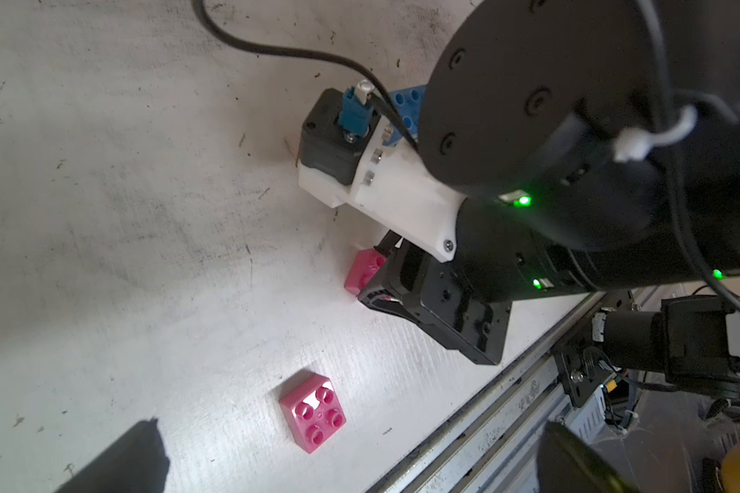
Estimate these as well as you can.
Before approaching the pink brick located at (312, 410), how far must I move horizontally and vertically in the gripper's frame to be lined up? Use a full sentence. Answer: To center the pink brick located at (312, 410) on the tool axis, the gripper moves 0.9in left and 4.6in down.
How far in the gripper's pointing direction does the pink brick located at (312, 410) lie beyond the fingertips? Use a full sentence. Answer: The axial distance from the jaws to the pink brick located at (312, 410) is 4.0in.
